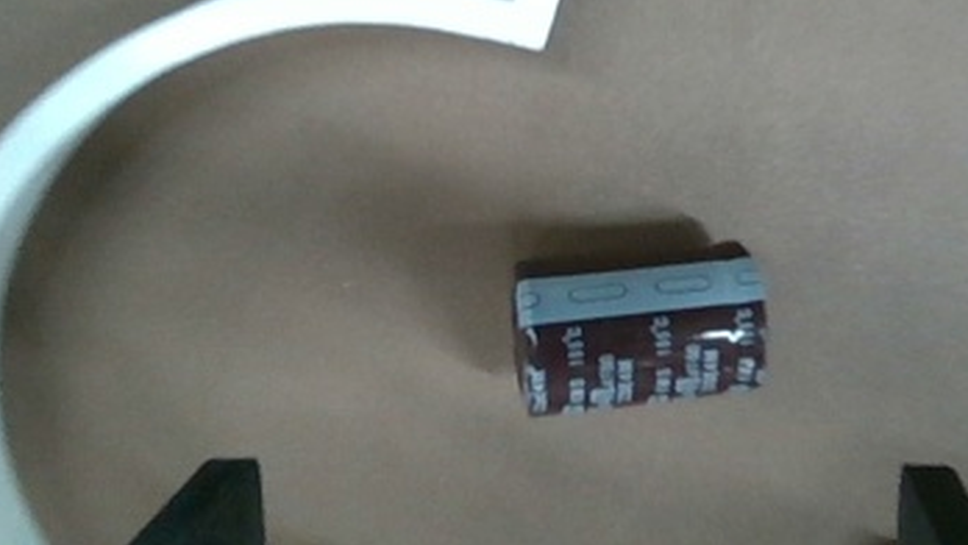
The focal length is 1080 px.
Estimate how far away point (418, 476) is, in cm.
21.9
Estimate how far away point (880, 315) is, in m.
0.236
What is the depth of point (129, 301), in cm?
20.0
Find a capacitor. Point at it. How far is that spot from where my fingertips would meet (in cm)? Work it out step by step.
Where the fingertips would meet: pixel (580, 525), depth ≈ 16.4 cm
Capacitor: pixel (641, 335), depth ≈ 20.0 cm
Ahead = object depth - fingertip depth = 20.0 - 16.4 = 3.6 cm
Right of the fingertips ≈ 0.9 cm
Down from the fingertips ≈ -2.2 cm
Distance = sqrt(ahead^2 + right^2 + down^2) = sqrt(3.6^2 + 0.9^2 + (-2.2)^2) = 4.3 cm
